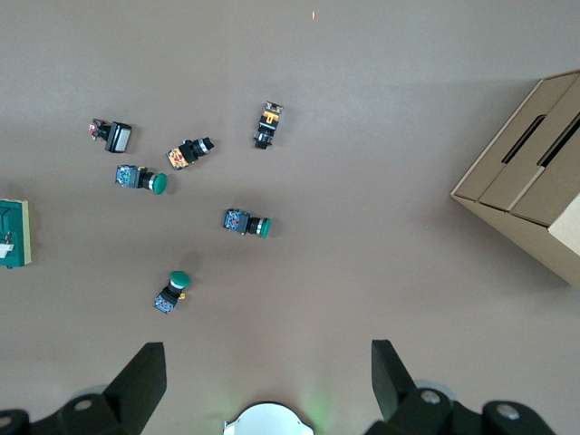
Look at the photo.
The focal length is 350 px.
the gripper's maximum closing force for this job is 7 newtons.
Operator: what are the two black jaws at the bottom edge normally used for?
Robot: gripping and holding things
Operator: Find the depth of the point at [516, 220].
Robot: Looking through the camera, the point at [516, 220] is about 46.0 centimetres away.
Operator: How far does the camera sit from the point at [14, 234]?
Robot: From the viewpoint of this photo, the point at [14, 234] is 61.5 centimetres away.
Operator: Measure the point at [378, 241] to the point at [14, 234], straight line.
Robot: From the point at [378, 241] to the point at [14, 234] it is 65.3 centimetres.
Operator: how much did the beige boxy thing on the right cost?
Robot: can't tell from the photo
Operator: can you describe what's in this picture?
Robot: six small dark gadget-like pieces are scattered on a plain grey surface, with a beige boxy object on the right, a teal one at the left edge, and black gripper jaws and a white rounded shape at the bottom.
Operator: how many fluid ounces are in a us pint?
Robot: 16 fluid ounces
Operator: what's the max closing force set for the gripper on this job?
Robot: it's set to 7 newtons.
